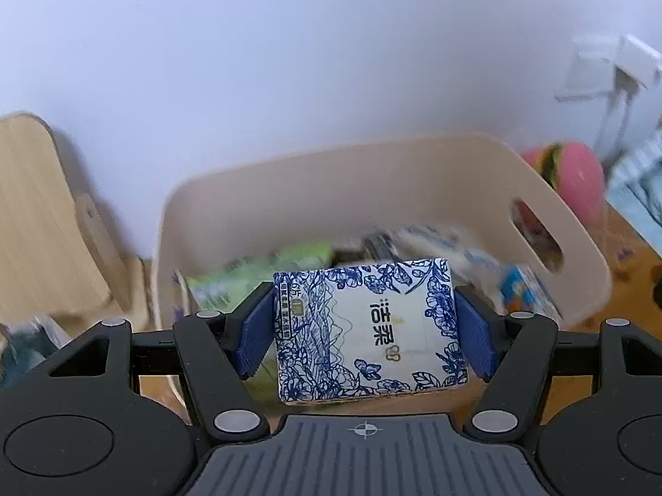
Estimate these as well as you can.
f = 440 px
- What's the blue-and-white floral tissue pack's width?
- 5.5 centimetres
